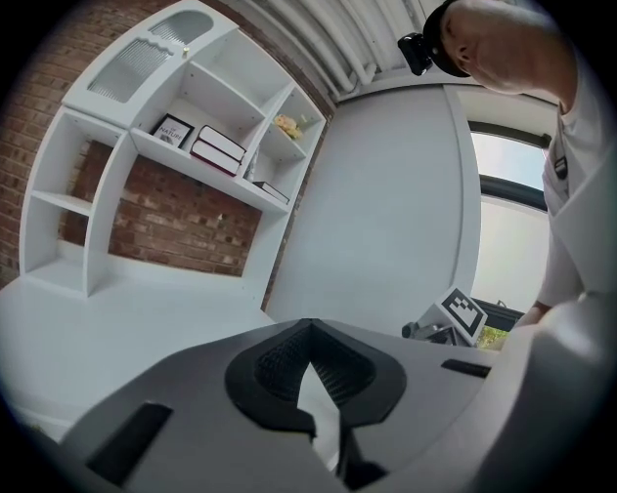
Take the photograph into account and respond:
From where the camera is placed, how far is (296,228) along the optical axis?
112.0 centimetres

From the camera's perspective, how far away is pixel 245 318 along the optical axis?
569 mm

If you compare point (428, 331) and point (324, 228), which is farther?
point (324, 228)

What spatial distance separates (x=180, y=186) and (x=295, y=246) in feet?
2.624

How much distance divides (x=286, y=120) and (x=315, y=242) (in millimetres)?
719

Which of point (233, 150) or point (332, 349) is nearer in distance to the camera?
point (332, 349)

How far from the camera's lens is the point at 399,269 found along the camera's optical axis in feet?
2.158

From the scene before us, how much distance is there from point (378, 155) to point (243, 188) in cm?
88.1

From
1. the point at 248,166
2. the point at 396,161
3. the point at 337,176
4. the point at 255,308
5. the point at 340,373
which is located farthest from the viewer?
the point at 337,176

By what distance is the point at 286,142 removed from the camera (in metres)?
0.629

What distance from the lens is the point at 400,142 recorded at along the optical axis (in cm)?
76.8

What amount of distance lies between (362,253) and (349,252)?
0.075 meters

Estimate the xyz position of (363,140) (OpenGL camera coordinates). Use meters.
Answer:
(0.417, 0.813, -0.942)

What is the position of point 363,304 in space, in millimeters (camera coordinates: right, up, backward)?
(287, -304, -722)

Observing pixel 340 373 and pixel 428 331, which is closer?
pixel 340 373

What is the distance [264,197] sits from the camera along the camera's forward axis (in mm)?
597

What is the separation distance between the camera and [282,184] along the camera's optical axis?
0.785 m

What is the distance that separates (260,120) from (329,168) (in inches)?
26.52

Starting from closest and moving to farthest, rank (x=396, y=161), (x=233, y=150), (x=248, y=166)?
(x=233, y=150)
(x=248, y=166)
(x=396, y=161)

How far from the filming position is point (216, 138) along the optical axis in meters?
0.372

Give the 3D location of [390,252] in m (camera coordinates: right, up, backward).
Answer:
(0.421, -0.031, -0.701)

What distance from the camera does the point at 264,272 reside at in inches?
28.71

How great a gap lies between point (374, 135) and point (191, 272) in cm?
146.9
